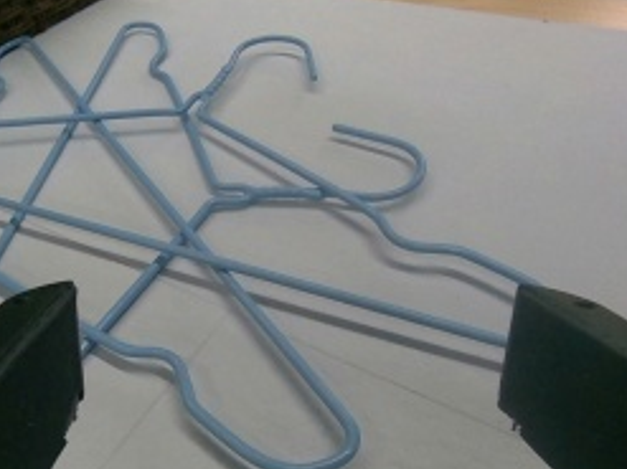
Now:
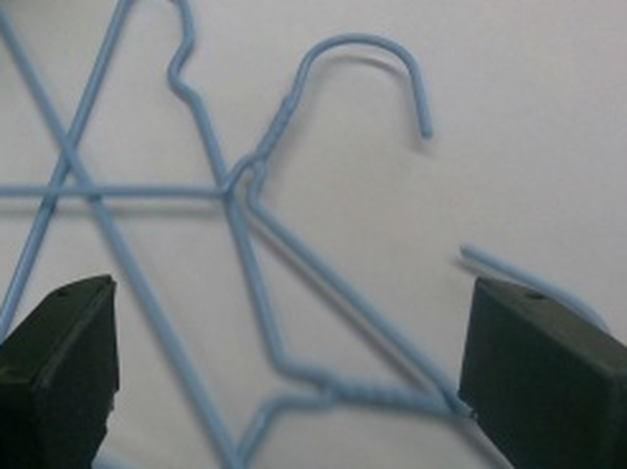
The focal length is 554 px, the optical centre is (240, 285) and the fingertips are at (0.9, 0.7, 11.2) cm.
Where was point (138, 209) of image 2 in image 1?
[127, 131]
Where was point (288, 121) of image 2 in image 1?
[226, 77]
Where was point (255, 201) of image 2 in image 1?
[203, 118]
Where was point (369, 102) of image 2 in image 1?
[280, 72]
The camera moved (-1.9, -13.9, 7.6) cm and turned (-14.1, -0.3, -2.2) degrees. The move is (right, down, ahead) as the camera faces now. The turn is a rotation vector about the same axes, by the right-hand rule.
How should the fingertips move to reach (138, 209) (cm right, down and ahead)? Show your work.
Match in image 1: (127, 131)
Lens distortion: small
Corrected for the turn = (127, 131) rotated by (14.1, 0.3, 2.2) degrees = (127, -35)
Disparity in y = -35 - 209 = -244 px
Pixels from centre = -35 - 285 = -320 px
Depth = (focal length * move down - pixels from centre * move ahead) / disparity = (554 * (-13.9) - (-320) * 7.6) / (-244) = (-7700.6 - (-2432)) / (-244) = -5268.6 / (-244) = 21.6 cm
Right of the camera = (x - centre x) * depth / focal length = (138 - 240) * 21.6 / 554 = -4.0 cm
Down from the camera = (y - centre y) * depth / focal length = (209 - 285) * 21.6 / 554 = -3.0 cm
Offset = (right, down, depth) - fingertips = (-4.0, -3.0, 21.6) - (0.9, 0.7, 11.2) = (-4.9, -3.7, 10.4) cm
If I closed now, would that point be between the fingertips? no
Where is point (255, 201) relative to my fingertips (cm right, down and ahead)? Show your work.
Match in image 1: (203, 118)
Lens distortion: small
Corrected for the turn = (203, 118) rotated by (14.1, 0.3, 2.2) degrees = (212, -48)
Disparity in y = -48 - 201 = -249 px
Pixels from centre = -48 - 285 = -333 px
Depth = (focal length * move down - pixels from centre * move ahead) / disparity = (554 * (-13.9) - (-333) * 7.6) / (-249) = (-7700.6 - (-2530.8)) / (-249) = -5169.8 / (-249) = 20.8 cm
Right of the camera = (x - centre x) * depth / focal length = (255 - 240) * 20.8 / 554 = 0.6 cm
Down from the camera = (y - centre y) * depth / focal length = (201 - 285) * 20.8 / 554 = -3.2 cm
Offset = (right, down, depth) - fingertips = (0.6, -3.2, 20.8) - (0.9, 0.7, 11.2) = (-0.3, -3.9, 9.6) cm
If I closed now, would that point be between the fingertips? no
